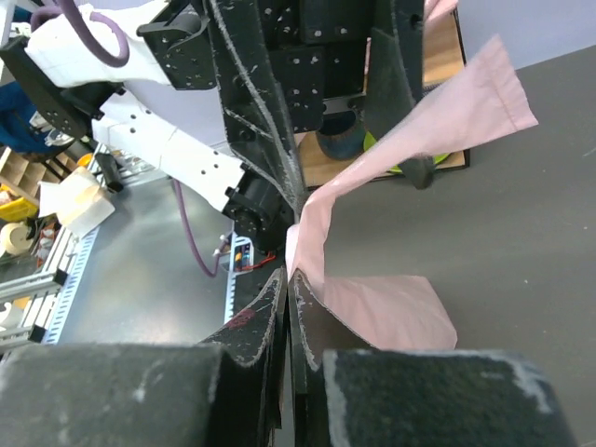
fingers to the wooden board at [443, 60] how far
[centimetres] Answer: My estimate: 44.7 cm.
